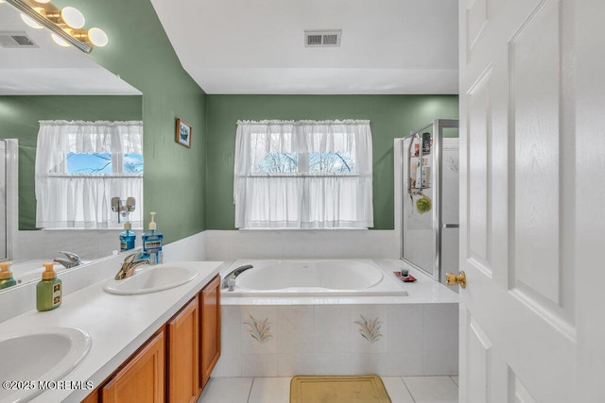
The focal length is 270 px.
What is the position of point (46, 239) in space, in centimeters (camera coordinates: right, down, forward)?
(-111, 16, 118)

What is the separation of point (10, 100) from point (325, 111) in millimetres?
2454

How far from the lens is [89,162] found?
4.62 feet

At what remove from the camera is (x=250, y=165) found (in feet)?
9.68

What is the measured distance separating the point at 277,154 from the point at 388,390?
2268mm

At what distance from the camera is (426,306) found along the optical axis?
6.23 ft

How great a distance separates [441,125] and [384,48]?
2.66 feet

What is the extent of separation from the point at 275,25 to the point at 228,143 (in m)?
1.33

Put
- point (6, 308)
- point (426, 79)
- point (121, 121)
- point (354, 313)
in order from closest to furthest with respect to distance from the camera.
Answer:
point (6, 308) < point (121, 121) < point (354, 313) < point (426, 79)

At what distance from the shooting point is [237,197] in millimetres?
2955

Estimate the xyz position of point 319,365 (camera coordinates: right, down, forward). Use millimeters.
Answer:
(121, 1141, 1885)

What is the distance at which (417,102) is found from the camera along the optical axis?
9.84 ft

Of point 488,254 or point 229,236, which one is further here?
point 229,236

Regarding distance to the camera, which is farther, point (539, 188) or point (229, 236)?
point (229, 236)

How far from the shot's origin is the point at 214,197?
3029mm

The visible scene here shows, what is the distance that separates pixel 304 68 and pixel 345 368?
241 centimetres

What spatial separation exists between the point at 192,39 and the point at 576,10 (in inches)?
94.3

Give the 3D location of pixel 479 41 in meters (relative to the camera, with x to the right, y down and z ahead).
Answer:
(0.55, -0.49, 0.84)

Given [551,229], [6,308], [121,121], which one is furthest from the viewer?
[121,121]

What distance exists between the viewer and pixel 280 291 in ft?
6.66

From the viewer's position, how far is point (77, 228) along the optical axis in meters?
1.34

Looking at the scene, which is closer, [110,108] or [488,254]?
[488,254]

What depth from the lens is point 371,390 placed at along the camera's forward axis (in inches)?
68.6
